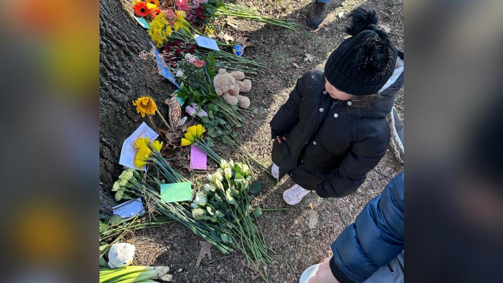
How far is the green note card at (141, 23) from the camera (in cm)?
259.7
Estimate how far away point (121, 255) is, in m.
1.787
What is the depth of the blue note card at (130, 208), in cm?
206.4
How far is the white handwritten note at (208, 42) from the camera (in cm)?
282.0
